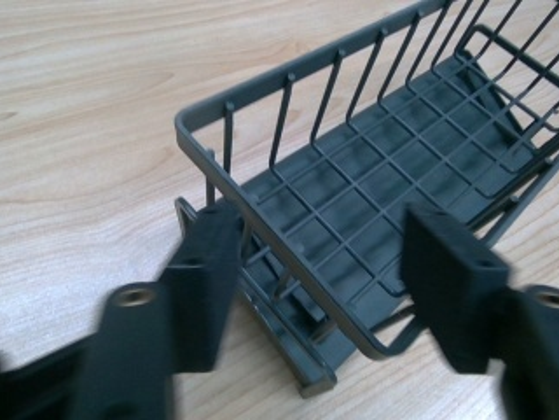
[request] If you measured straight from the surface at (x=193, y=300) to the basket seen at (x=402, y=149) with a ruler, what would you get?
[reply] 17.3 centimetres
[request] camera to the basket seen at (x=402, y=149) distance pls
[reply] 21.3 centimetres
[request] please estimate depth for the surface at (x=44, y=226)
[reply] 19.7 centimetres
